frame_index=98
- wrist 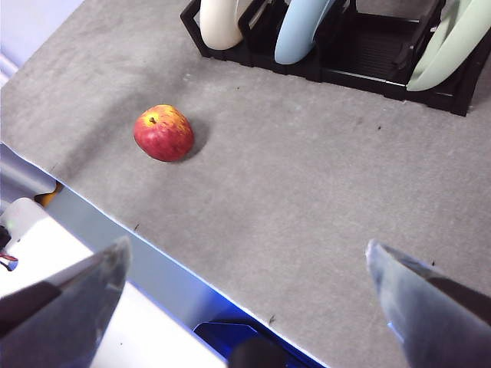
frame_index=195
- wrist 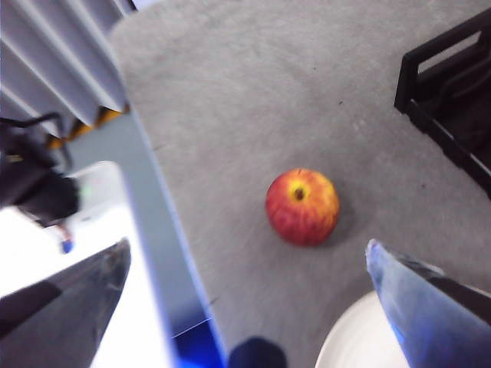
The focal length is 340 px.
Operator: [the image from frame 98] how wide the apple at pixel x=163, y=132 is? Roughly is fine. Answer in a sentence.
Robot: The apple at pixel x=163, y=132 has a width of 0.08 m.
